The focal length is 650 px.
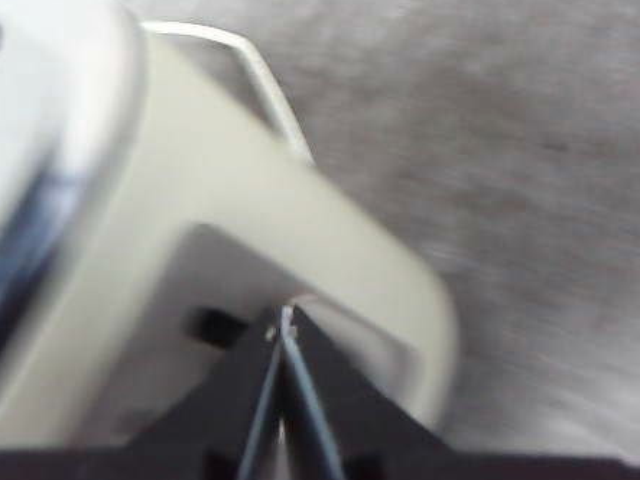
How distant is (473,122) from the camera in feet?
0.910

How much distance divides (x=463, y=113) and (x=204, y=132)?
178 millimetres

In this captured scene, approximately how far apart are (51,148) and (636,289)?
189 millimetres

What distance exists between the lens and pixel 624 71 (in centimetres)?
25.0

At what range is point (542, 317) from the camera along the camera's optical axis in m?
0.232

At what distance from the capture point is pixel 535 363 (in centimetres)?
22.8

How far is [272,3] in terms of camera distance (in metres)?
0.388

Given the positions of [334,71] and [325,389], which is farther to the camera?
[334,71]

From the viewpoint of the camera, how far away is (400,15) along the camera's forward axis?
325mm

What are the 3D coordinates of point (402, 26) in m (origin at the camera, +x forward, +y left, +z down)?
(0.321, -0.041, -0.106)

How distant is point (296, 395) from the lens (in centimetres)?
10.6

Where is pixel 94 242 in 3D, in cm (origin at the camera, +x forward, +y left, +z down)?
(10.6, 3.7, 0.0)

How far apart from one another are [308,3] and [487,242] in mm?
193

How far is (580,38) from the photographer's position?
0.869 ft

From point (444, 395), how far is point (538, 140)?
0.104m

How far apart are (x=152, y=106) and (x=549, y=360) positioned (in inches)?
6.52

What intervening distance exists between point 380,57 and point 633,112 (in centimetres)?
12.3

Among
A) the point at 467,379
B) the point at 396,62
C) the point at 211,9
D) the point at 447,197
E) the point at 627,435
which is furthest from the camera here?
the point at 211,9

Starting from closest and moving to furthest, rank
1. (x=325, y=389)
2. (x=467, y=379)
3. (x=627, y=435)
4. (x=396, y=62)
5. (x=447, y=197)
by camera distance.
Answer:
(x=325, y=389) < (x=627, y=435) < (x=467, y=379) < (x=447, y=197) < (x=396, y=62)

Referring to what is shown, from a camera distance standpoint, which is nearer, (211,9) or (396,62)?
(396,62)

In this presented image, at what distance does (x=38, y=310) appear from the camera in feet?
0.334

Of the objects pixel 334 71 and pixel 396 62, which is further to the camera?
pixel 334 71

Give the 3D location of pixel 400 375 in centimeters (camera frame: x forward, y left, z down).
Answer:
(19.1, -2.3, 3.9)
